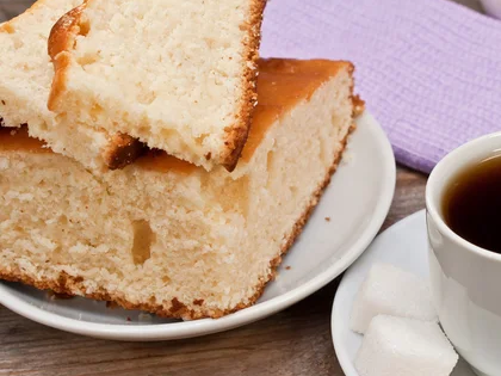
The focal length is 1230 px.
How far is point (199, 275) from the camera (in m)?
0.379
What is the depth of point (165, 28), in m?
0.386
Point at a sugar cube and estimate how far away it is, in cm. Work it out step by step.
Location: (404, 357)
Edge pixels: (358, 350), (453, 365)
Size in the image = √((453 - 358)² + (365 - 350)²) = 96 px
Physical size ≈ 2.7 cm
Distance = focal length · physical size / size in the image = 1230 · 2.7 / 96 = 34.6 cm
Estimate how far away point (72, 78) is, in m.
0.356
